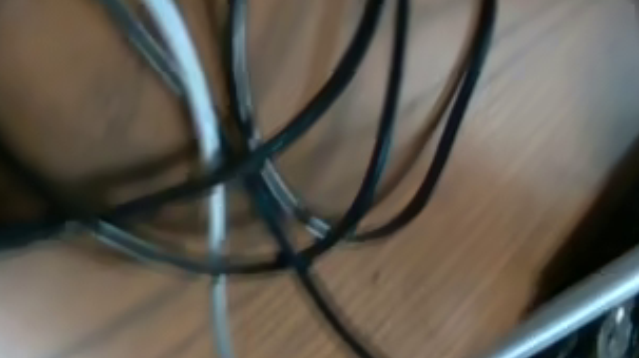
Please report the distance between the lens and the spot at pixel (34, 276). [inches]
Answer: about 5.1 inches
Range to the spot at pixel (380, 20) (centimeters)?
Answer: about 20.5 centimeters
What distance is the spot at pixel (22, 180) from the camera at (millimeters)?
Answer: about 124 millimeters
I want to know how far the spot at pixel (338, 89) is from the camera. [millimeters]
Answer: about 193 millimeters
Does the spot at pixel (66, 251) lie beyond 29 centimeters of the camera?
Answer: no
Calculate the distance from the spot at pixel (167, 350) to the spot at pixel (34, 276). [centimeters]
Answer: about 4.0 centimeters
